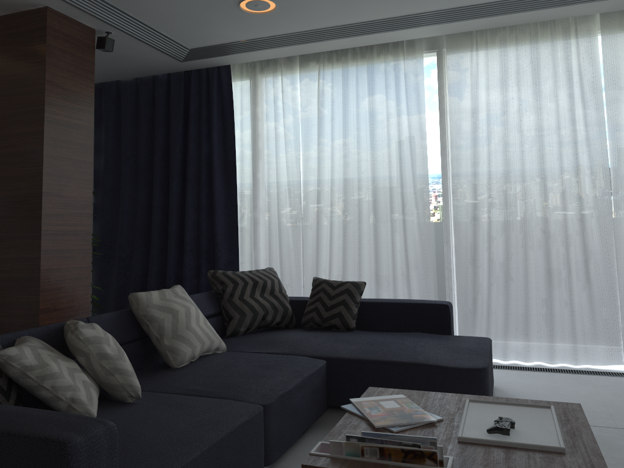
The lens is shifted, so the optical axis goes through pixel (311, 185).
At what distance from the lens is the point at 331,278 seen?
15.0ft

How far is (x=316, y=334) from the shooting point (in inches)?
136

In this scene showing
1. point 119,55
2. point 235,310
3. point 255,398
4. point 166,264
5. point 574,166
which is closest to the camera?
point 255,398

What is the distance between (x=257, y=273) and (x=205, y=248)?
3.88ft

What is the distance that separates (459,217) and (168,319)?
2405mm

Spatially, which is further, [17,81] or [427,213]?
[427,213]

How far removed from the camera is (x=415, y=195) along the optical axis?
4.38 metres

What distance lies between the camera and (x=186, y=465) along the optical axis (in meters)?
1.64

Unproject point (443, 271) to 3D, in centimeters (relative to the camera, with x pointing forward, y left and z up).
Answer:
(438, -107, -70)

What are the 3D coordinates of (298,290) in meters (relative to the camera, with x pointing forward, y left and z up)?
(4.67, 0.11, -0.91)

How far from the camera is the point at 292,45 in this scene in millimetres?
4464

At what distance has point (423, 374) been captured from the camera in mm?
2821

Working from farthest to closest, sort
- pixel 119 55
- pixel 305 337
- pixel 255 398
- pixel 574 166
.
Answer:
pixel 119 55 → pixel 574 166 → pixel 305 337 → pixel 255 398

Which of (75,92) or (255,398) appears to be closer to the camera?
(255,398)

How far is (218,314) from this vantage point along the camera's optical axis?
3687 mm

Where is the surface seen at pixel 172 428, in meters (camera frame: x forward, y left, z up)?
(1.88, 0.49, -0.85)

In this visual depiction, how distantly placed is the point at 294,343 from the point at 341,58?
259cm

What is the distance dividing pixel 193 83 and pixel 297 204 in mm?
1542

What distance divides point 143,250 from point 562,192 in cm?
370

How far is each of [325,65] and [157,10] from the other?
5.16 feet

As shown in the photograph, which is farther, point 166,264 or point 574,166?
point 166,264

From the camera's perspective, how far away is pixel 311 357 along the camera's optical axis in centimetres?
304

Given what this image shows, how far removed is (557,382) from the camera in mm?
3462
